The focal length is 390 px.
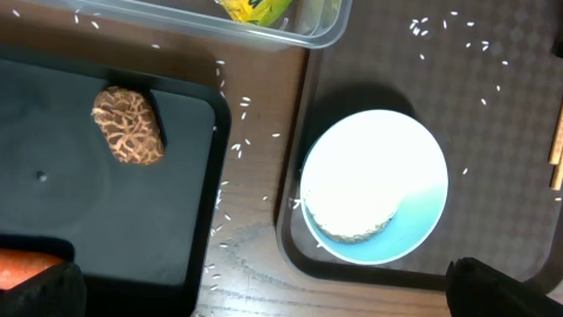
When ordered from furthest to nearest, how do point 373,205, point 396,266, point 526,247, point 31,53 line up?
point 526,247 → point 396,266 → point 373,205 → point 31,53

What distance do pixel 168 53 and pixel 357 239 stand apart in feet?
0.714

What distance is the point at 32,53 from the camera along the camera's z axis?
275mm

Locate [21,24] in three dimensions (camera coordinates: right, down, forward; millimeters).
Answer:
(-195, -100, 274)

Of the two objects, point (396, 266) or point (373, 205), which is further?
point (396, 266)

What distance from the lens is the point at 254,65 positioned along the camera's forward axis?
0.313 m

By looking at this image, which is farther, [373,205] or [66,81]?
[373,205]

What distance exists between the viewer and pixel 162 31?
29.5cm

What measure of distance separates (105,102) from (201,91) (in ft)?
0.231

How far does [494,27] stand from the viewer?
34.9 cm

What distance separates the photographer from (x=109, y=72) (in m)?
0.285

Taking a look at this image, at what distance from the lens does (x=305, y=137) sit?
0.327 metres

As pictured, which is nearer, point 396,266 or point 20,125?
point 20,125

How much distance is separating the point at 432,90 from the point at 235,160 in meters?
0.185

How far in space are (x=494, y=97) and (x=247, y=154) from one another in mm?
235

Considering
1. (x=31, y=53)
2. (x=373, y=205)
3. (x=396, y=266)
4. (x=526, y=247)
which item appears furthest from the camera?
(x=526, y=247)

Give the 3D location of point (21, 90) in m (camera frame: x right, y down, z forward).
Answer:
(-0.196, -0.051, 0.278)

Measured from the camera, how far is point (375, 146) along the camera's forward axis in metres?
0.322

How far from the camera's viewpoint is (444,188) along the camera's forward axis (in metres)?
0.308

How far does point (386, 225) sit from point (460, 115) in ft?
0.402

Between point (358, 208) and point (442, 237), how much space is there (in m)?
0.098

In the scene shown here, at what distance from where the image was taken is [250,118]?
0.318 metres

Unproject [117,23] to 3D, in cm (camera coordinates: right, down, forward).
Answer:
(-12.7, -10.5, 28.7)
